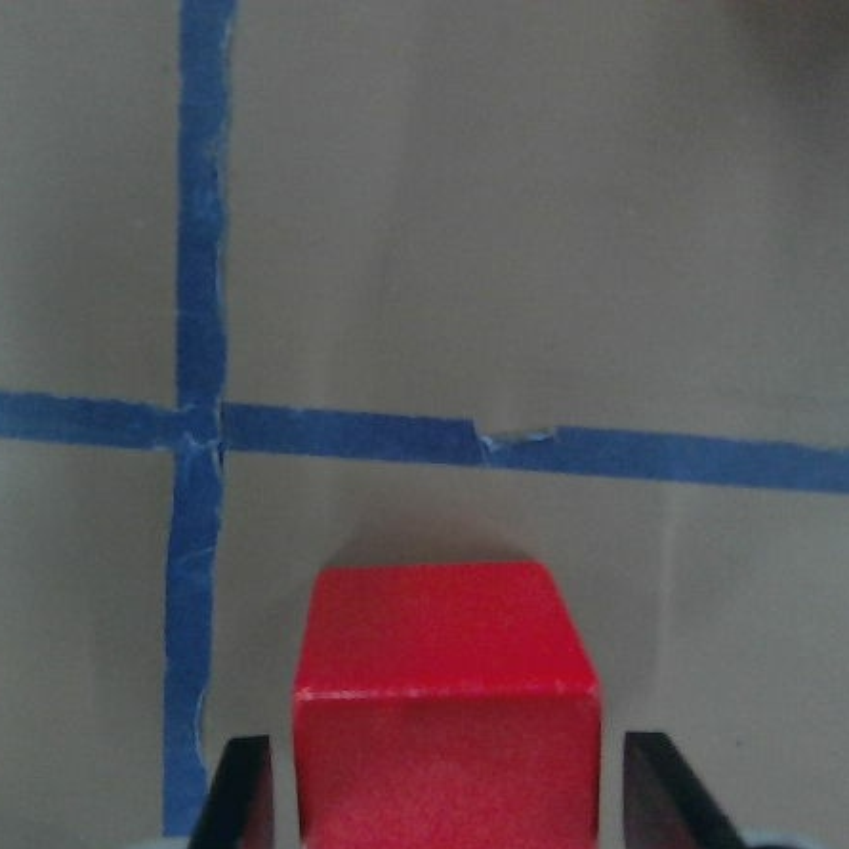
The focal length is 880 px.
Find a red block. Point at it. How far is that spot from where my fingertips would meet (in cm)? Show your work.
Where the fingertips would meet: at (443, 778), depth ≈ 16.0 cm
Red block: at (449, 687), depth ≈ 13.7 cm
Forward = object depth - fingertip depth = 13.7 - 16.0 = -2.3 cm
Right of the fingertips ≈ -0.1 cm
Down from the fingertips ≈ -2.2 cm
Distance = sqrt(forward^2 + right^2 + down^2) = sqrt((-2.3)^2 + (-0.1)^2 + (-2.2)^2) = 3.2 cm
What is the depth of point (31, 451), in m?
0.178
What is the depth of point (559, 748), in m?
0.138
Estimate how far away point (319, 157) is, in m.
0.162
